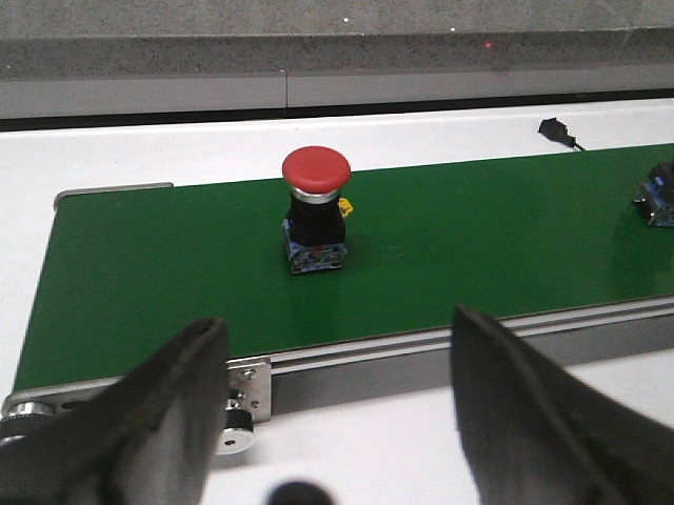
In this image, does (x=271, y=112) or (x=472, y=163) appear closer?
(x=472, y=163)

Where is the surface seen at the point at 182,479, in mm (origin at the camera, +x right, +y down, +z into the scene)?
(-26, 42, 88)

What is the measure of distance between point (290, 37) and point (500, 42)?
222 millimetres

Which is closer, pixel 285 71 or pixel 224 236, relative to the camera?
pixel 224 236

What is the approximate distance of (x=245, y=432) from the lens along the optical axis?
28.2cm

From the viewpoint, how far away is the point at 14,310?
371 millimetres

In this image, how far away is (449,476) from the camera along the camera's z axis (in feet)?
1.007

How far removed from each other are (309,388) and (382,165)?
0.254 m

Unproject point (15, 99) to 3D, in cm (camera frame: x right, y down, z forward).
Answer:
(-31.4, -12.6, 50.6)

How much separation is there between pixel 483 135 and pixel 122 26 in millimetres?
379

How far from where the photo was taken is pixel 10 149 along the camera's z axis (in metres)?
0.497

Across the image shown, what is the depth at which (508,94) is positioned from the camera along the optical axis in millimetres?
612

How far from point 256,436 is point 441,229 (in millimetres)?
181

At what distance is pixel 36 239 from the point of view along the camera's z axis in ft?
1.372

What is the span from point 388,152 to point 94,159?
28.7 centimetres

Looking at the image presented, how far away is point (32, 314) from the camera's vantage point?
0.294 meters

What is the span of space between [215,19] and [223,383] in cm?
47.6

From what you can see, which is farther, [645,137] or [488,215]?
[645,137]

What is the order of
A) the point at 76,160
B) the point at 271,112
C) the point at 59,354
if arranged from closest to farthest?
the point at 59,354, the point at 76,160, the point at 271,112

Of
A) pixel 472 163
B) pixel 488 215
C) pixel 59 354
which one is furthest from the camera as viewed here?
pixel 472 163

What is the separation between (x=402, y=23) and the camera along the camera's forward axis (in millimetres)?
532

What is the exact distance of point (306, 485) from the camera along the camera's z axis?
0.979ft

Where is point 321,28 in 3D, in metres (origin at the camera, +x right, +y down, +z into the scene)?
(-0.016, -0.198, 0.512)
